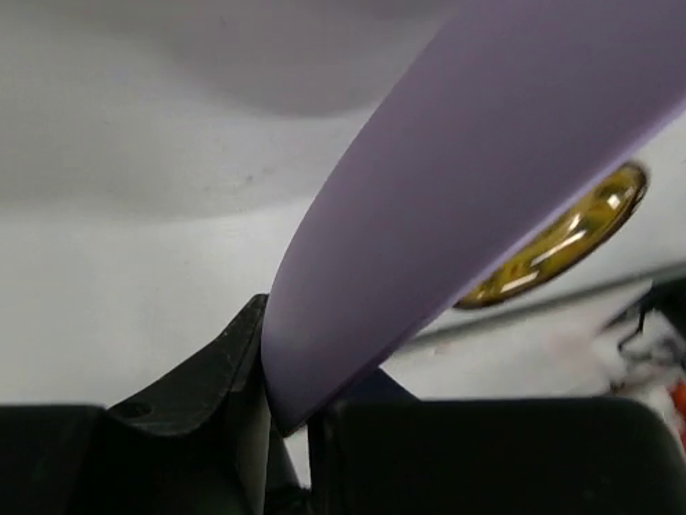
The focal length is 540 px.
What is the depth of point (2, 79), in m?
0.154
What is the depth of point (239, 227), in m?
0.250
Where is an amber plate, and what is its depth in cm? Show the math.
Location: (561, 235)
Edge pixels: (490, 306), (648, 174)
Size in pixels = sqrt((648 - 490)^2 + (306 - 174)^2) = 206 px
Real size ≈ 14.3 cm
Depth = focal length * real size / size in pixels = 540 * 14.3 / 206 = 37.5 cm
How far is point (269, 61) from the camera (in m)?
0.184
